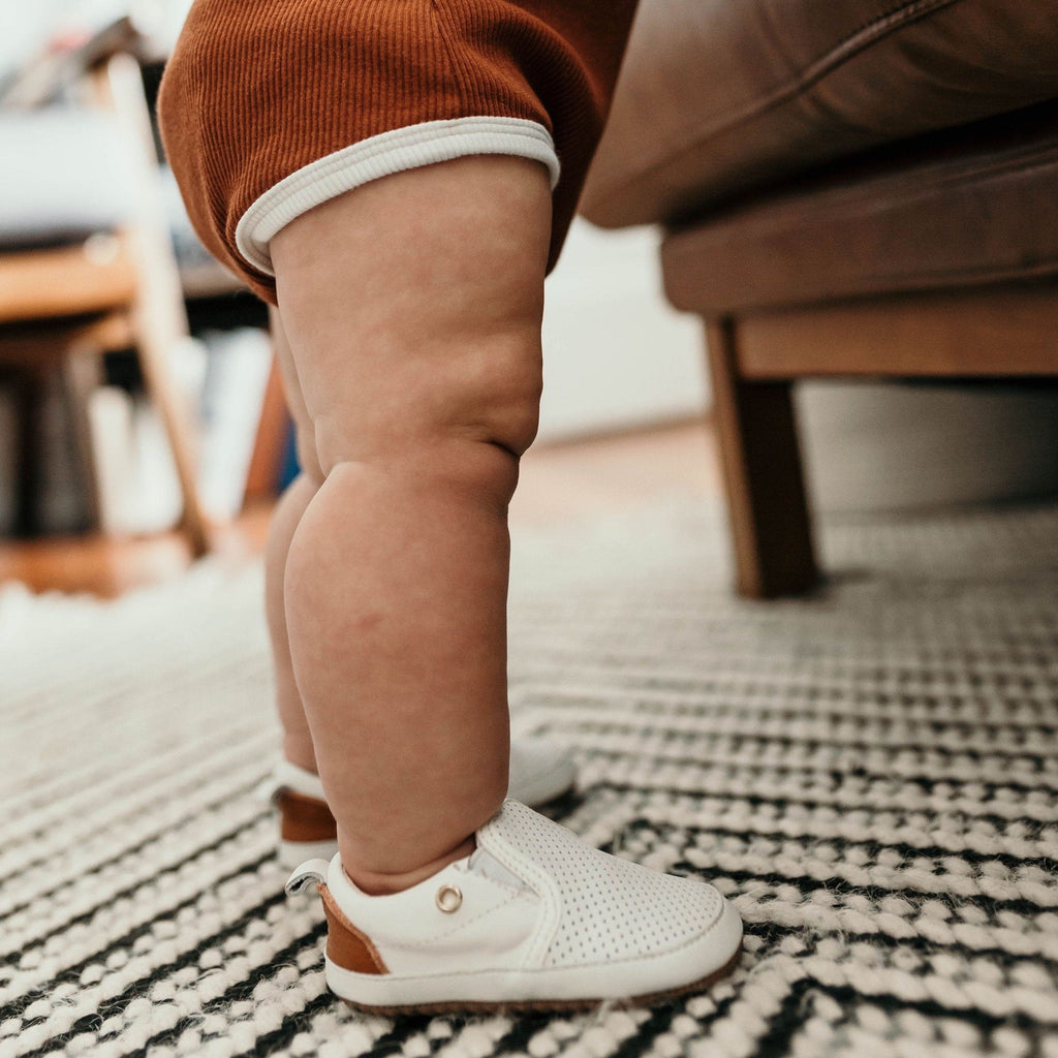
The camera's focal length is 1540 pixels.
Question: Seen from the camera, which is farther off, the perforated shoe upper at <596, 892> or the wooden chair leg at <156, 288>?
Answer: wooden chair leg

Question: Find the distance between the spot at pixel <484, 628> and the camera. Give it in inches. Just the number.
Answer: 18.1

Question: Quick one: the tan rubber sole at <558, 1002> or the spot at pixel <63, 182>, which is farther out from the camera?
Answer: spot at pixel <63, 182>

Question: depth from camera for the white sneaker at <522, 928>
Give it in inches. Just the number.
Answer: 18.1

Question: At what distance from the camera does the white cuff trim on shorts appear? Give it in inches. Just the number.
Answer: 17.5

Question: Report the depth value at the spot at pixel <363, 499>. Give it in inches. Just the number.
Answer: 17.9

